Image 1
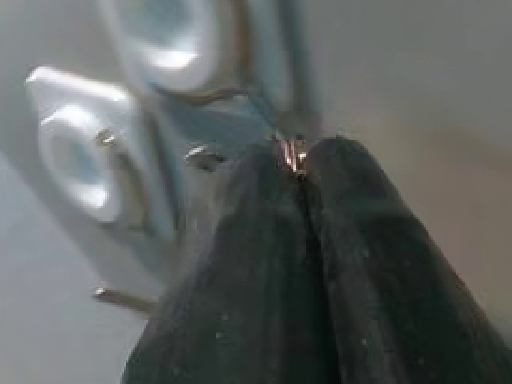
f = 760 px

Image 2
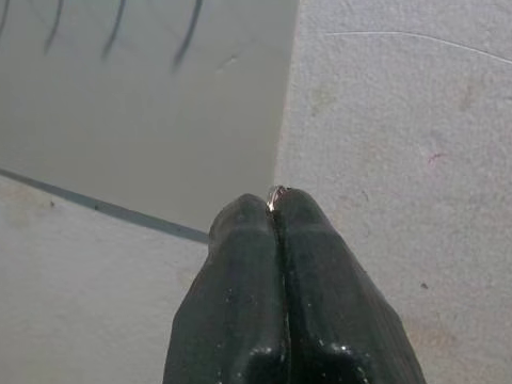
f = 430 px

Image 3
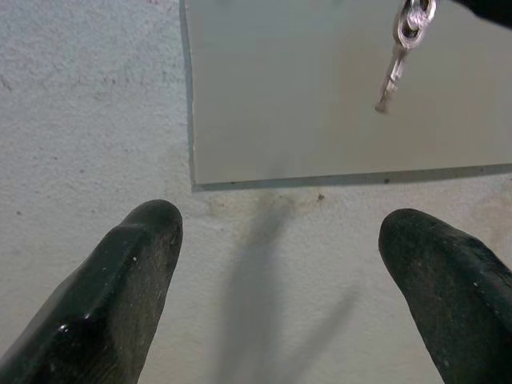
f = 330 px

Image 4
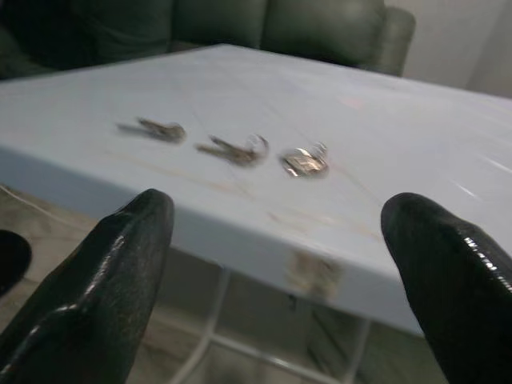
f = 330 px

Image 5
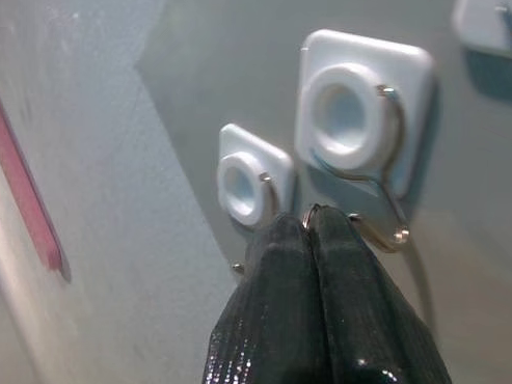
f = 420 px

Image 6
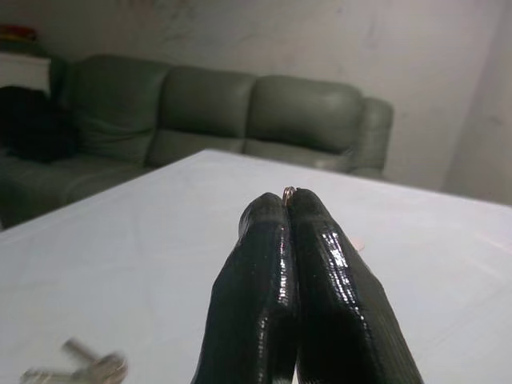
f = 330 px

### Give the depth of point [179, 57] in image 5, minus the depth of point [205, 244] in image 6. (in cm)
-20.2 centimeters.

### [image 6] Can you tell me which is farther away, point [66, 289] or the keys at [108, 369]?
Point [66, 289].

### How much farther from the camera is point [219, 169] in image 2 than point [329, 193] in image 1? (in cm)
19.8 centimeters.

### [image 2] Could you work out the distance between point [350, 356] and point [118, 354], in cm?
35.4 centimeters.

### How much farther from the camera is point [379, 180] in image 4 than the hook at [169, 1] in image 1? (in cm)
16.3 centimeters.

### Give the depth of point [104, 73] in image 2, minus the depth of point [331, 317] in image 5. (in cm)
24.1 centimeters.

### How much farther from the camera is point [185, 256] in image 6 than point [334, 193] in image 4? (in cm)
10.5 centimeters.

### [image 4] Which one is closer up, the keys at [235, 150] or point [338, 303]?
Point [338, 303].

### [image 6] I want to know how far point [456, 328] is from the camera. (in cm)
30.9 centimeters.

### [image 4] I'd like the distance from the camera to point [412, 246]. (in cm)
8.6 centimeters.

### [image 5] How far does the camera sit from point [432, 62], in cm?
9.8 centimeters.

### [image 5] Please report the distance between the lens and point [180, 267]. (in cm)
26.1 centimeters.

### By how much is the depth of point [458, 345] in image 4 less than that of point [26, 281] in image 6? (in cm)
22.6 centimeters.

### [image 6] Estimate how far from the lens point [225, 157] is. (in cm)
86.3 centimeters.

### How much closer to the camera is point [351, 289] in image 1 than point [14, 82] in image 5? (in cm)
38.5 centimeters.

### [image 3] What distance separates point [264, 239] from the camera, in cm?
24.4 centimeters.

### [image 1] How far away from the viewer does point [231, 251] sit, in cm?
7.2 centimeters.

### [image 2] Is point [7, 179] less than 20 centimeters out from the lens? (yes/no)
No.

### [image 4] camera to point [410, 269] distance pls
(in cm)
8.7 centimeters.

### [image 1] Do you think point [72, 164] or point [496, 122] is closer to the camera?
Point [496, 122].

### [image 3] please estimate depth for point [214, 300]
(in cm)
25.8 centimeters.

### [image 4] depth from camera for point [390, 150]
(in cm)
36.4 centimeters.

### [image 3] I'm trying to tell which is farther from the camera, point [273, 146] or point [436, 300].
Point [273, 146].

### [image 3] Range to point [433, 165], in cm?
24.3 centimeters.

